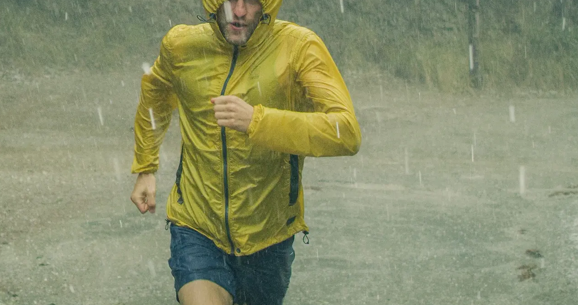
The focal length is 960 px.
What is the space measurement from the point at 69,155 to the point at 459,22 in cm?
1497

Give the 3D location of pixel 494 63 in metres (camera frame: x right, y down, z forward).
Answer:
(5.04, -2.18, 23.67)

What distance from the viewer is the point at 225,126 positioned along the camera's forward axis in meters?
3.48

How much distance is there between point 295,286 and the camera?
713 centimetres

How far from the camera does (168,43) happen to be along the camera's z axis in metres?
3.92

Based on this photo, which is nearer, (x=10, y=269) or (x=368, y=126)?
(x=10, y=269)

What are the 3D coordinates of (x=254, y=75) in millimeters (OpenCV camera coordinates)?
(-133, -300, 3726)

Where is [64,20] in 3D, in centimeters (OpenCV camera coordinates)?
(-565, -332, 2394)

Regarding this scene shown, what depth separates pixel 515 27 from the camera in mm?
25982

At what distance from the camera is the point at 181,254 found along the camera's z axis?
12.5 feet

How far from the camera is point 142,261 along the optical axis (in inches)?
307

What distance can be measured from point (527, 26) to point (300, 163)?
2300 centimetres

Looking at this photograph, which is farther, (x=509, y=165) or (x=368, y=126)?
(x=368, y=126)

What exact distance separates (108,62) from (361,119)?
7.43 m

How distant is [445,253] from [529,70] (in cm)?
1636

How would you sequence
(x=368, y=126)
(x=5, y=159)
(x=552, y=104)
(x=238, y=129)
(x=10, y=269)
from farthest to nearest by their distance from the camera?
(x=552, y=104)
(x=368, y=126)
(x=5, y=159)
(x=10, y=269)
(x=238, y=129)

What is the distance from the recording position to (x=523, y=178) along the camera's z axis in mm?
12111

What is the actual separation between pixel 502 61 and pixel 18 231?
17.1 metres

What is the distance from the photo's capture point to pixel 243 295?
3930 millimetres

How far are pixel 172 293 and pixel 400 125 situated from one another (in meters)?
10.9

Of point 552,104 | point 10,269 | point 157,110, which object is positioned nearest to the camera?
point 157,110

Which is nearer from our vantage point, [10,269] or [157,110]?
[157,110]

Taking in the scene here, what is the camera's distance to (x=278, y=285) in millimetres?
3960
